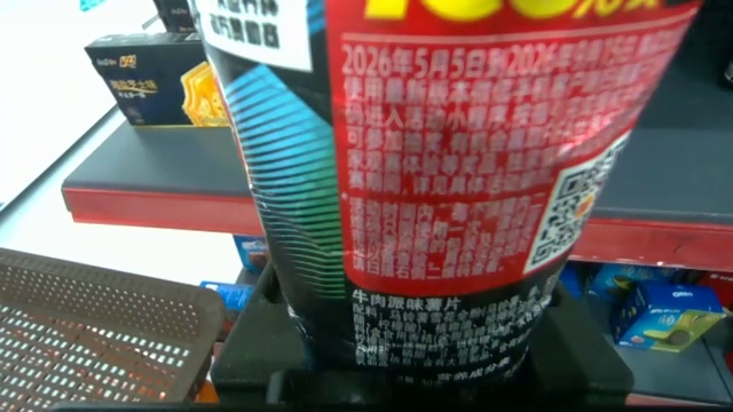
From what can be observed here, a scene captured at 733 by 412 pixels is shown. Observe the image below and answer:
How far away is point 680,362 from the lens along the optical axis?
0.607 metres

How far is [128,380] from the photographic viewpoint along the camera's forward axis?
334 mm

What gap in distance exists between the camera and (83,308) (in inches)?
14.08

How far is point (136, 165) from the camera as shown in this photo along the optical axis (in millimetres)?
389

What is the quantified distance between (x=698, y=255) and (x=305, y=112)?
41.0 cm

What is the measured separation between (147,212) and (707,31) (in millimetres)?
685

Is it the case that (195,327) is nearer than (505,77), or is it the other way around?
(505,77)

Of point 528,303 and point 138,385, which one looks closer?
point 528,303

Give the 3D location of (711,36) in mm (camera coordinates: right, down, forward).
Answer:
(422, -215, 477)

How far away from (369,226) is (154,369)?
0.376 metres

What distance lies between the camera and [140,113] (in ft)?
1.381

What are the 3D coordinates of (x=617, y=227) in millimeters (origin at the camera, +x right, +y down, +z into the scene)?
(209, 16, 323)

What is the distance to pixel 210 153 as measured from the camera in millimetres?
397

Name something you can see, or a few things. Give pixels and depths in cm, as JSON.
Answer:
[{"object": "red-and-black can", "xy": [459, 172], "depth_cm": 4.5}]

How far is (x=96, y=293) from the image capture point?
341 mm

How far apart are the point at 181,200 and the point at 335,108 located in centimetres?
37.2

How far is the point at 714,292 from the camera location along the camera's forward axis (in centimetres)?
57.6
